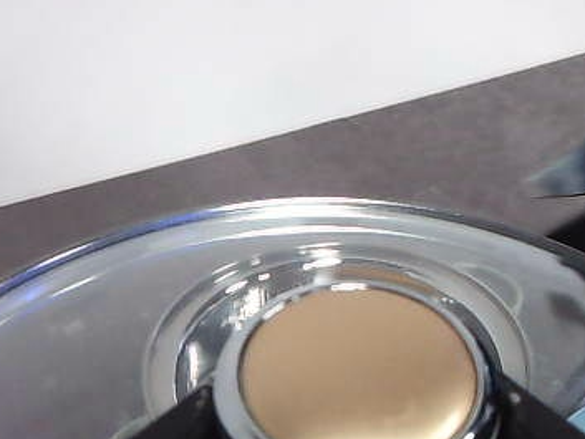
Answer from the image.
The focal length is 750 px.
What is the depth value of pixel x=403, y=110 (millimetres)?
Roughly 992 mm

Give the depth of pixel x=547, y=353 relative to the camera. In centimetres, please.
Roughly 17.7 cm

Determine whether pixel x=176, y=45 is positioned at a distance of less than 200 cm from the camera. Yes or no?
Yes

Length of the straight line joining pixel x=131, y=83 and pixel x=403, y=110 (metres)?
Roughly 0.353 m

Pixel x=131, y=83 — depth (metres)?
Roughly 0.842 m

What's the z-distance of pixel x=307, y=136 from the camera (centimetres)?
Roughly 94.4 cm

